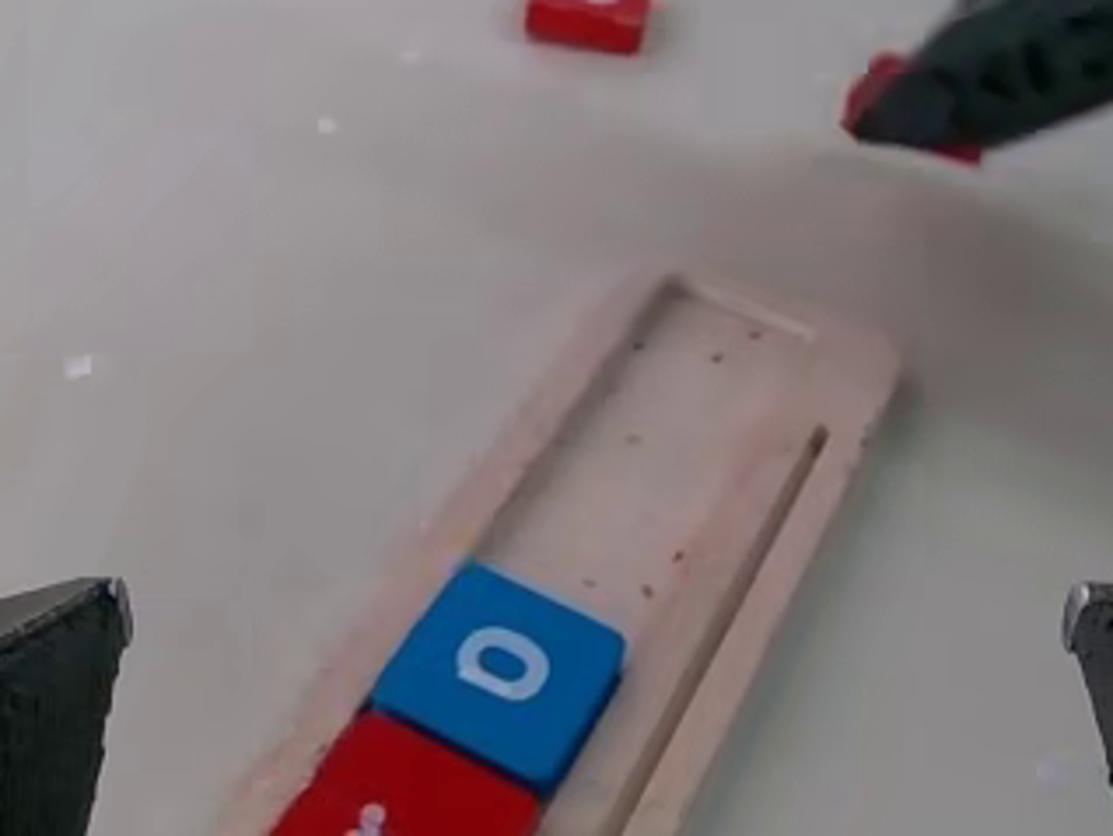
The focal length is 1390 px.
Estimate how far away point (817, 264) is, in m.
0.296
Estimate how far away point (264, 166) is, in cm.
30.3
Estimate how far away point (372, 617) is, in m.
0.227
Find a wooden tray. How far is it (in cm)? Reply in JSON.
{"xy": [666, 484], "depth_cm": 25.0}
